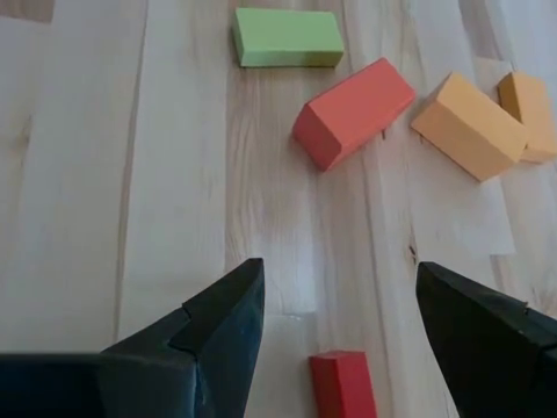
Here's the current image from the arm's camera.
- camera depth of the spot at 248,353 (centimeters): 8.8
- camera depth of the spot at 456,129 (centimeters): 21.0
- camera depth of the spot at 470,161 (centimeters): 22.1
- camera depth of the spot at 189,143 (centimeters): 19.5
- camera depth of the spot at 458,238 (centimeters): 21.2
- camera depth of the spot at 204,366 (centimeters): 6.2
